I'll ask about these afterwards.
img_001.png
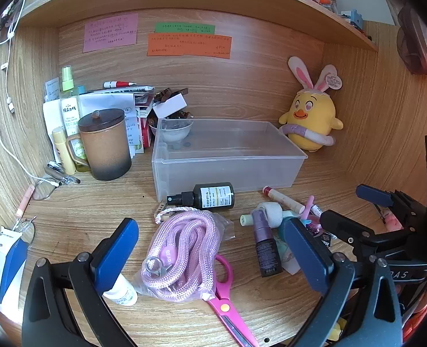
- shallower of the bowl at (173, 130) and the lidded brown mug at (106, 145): The lidded brown mug
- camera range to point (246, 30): 13.4 inches
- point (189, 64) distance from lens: 14.8 inches
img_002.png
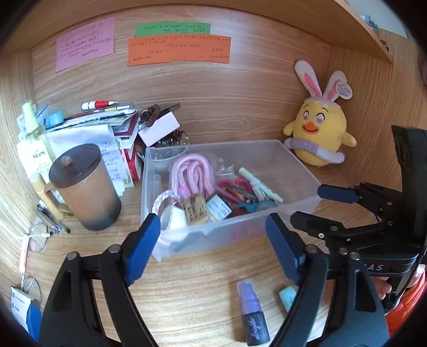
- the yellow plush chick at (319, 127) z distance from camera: 12.2 inches
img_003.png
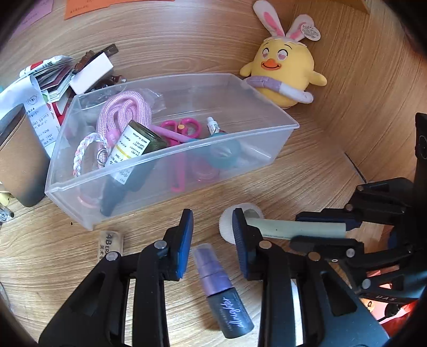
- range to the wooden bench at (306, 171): 9.2 inches
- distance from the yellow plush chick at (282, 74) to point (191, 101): 7.6 inches
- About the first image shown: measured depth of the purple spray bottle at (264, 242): 7.4 inches
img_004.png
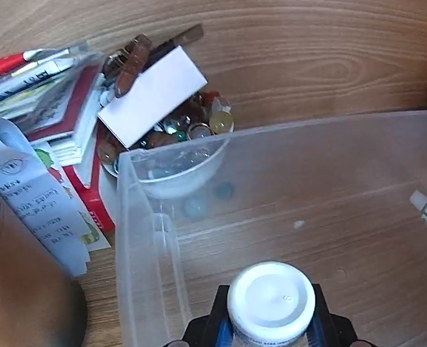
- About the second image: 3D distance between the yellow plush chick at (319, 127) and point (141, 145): 15.3 inches
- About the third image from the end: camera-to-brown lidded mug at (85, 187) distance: 6.2 inches
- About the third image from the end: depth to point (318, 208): 10.9 inches
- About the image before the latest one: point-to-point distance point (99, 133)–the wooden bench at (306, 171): 11.5 inches
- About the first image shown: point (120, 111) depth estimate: 10.4 inches
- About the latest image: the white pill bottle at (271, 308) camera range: 3.3 inches
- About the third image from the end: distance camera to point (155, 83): 11.2 inches
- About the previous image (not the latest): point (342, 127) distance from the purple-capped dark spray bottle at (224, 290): 15.9 inches
